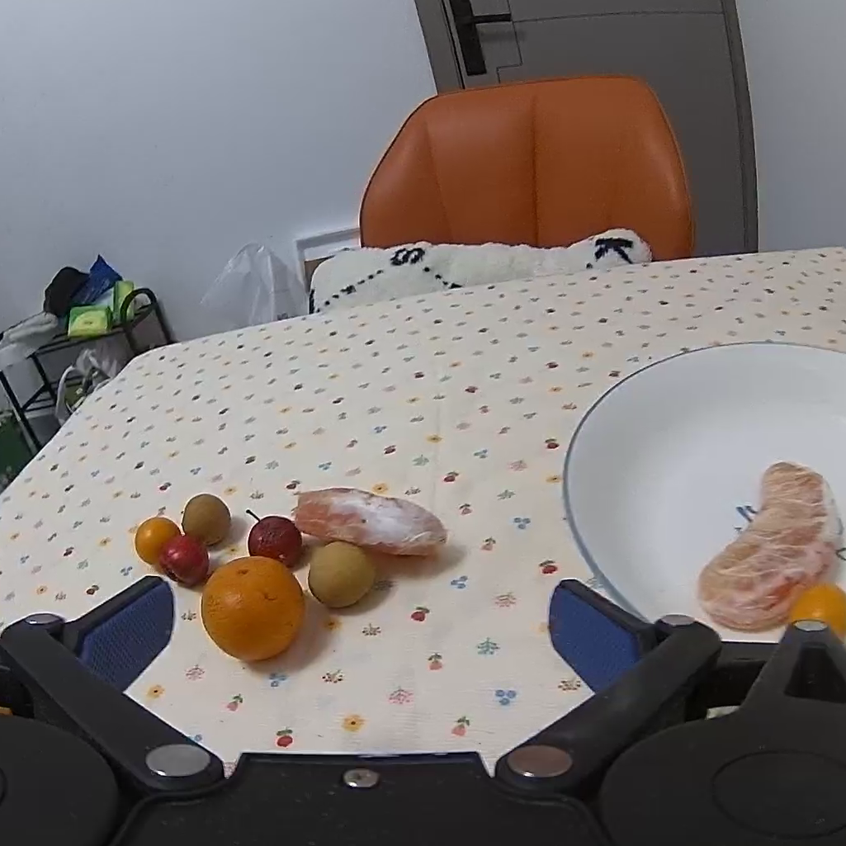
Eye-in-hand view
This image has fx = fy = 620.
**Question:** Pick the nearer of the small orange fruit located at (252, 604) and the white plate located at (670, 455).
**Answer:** The small orange fruit

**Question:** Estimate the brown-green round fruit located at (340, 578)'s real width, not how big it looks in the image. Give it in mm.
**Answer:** 27 millimetres

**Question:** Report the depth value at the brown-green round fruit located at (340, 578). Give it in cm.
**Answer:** 24.2 centimetres

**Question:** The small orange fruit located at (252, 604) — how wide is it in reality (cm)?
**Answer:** 4.0 centimetres

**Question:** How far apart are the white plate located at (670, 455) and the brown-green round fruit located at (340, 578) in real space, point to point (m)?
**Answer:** 0.158 metres

